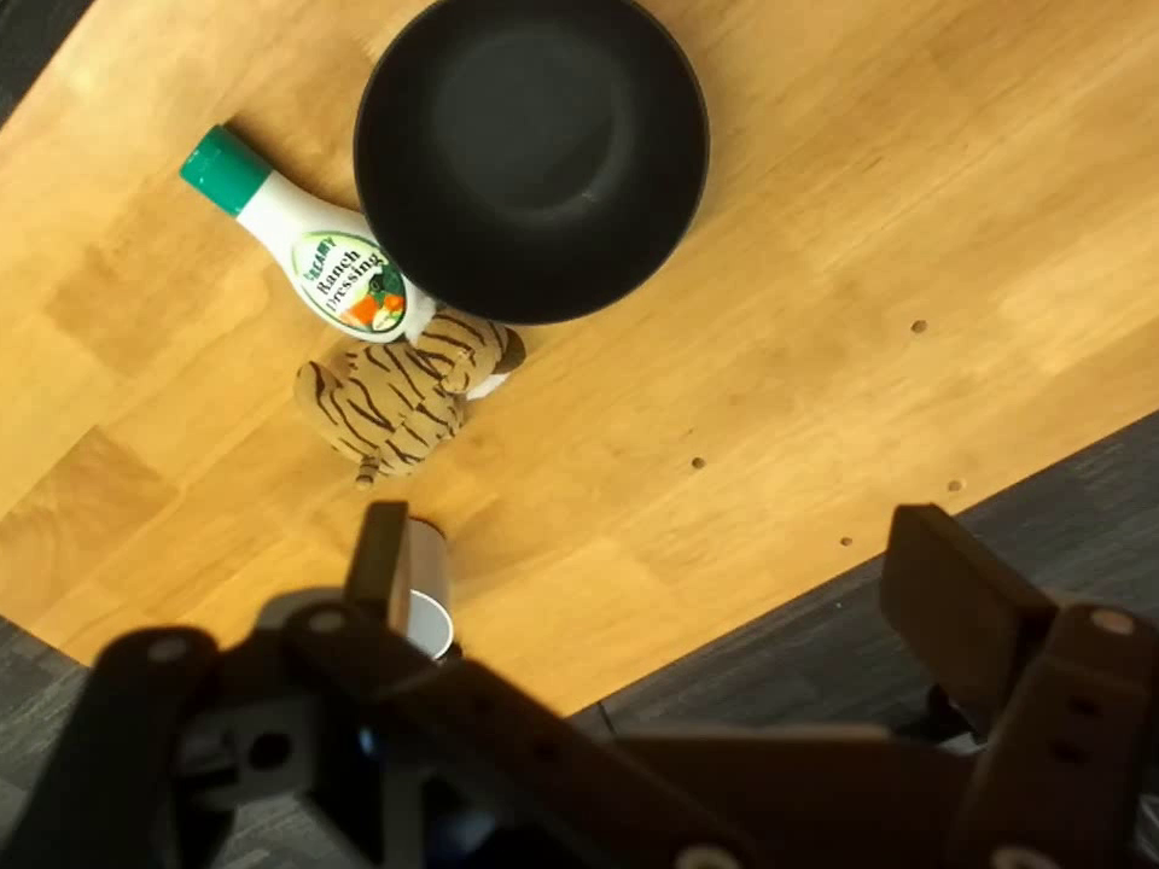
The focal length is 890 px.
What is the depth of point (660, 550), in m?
0.65
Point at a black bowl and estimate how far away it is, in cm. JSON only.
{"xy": [530, 139], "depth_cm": 48.2}
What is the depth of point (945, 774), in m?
0.09
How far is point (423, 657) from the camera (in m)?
0.11
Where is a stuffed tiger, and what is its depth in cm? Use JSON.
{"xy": [386, 406], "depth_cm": 50.1}
